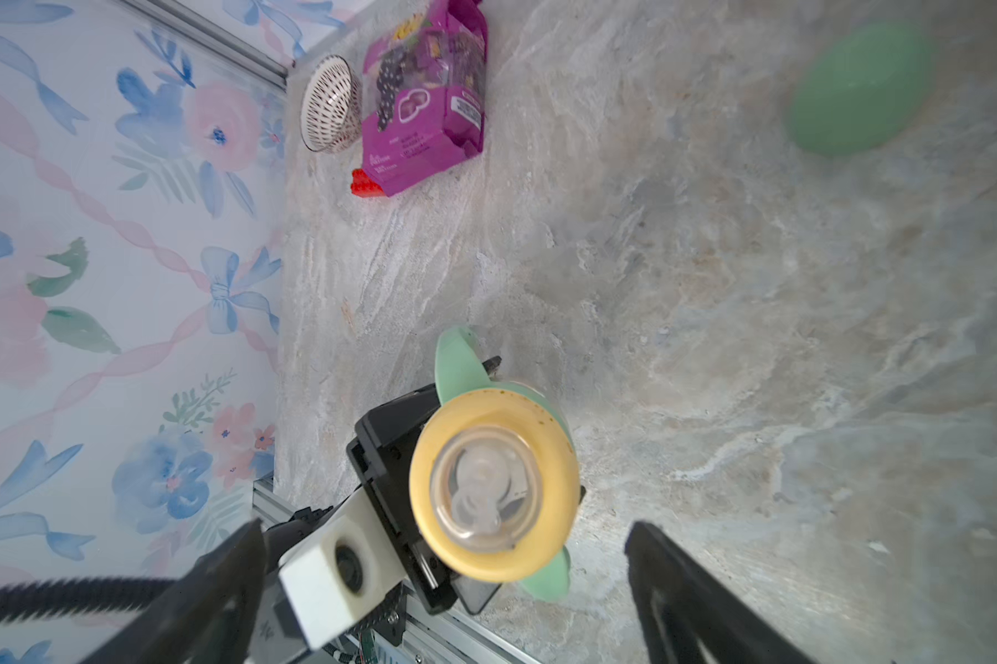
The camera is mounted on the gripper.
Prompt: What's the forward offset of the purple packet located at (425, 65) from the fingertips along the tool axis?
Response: Approximately 38.5 cm.

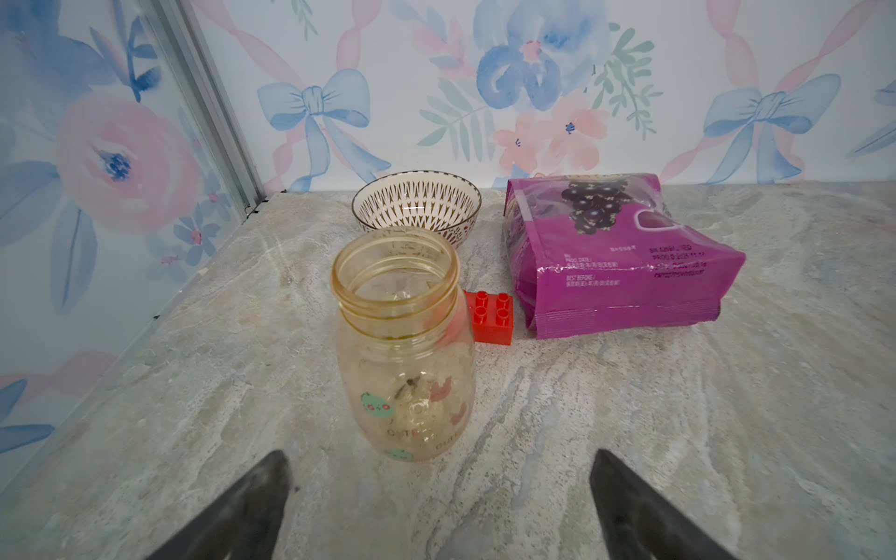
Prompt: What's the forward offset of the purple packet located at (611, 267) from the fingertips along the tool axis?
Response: Approximately 12.0 cm.

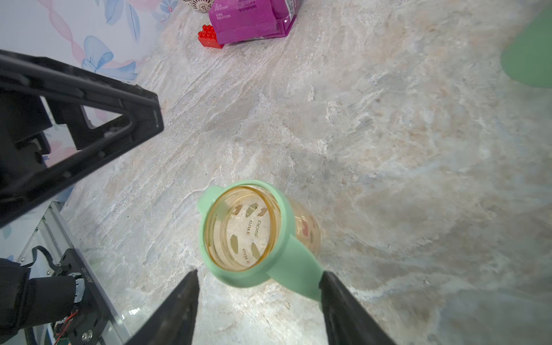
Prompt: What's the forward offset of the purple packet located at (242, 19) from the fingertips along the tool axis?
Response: Approximately 31.4 cm.

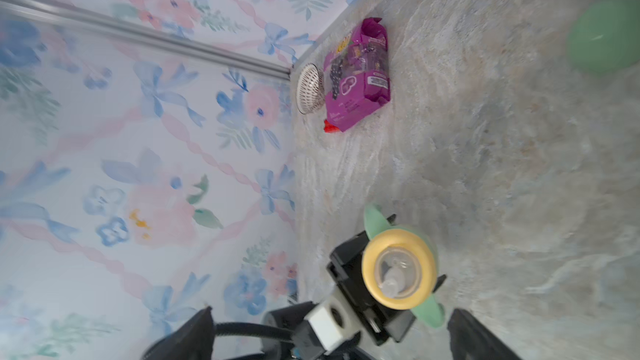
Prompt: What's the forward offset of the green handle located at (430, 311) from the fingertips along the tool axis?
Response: Approximately 8.6 cm.

